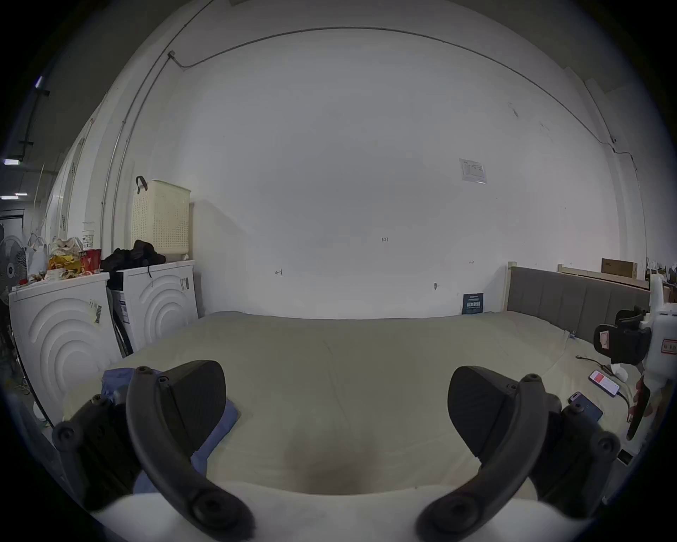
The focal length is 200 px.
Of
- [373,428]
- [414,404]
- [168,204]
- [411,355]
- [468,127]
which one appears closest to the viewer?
[373,428]

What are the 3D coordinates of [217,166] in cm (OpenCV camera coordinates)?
(-88.5, -76.8, 114.9)

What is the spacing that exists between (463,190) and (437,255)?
1.627ft

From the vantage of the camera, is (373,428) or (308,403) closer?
(373,428)

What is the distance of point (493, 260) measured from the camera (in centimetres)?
112.9

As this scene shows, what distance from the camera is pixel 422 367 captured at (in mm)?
594

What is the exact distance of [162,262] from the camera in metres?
0.828

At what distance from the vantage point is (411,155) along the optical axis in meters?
1.091

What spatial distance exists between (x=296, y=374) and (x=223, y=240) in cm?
104.5

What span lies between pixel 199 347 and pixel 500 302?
72.20 inches

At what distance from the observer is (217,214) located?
3.888 feet

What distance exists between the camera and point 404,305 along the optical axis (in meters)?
1.182

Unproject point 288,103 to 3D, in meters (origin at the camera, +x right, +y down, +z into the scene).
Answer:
(-0.362, -1.212, 1.080)

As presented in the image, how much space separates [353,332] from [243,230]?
923 mm

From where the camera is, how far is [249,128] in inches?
43.72

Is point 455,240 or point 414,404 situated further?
point 455,240

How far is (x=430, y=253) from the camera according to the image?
1150mm

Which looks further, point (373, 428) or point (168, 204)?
point (168, 204)

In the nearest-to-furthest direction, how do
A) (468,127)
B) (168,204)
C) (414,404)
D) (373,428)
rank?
(373,428)
(414,404)
(168,204)
(468,127)

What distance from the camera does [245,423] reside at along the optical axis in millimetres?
344

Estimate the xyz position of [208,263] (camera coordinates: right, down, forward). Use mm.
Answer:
(-924, -58, 1224)

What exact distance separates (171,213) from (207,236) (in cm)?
31.9

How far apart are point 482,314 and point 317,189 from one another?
1.308 meters
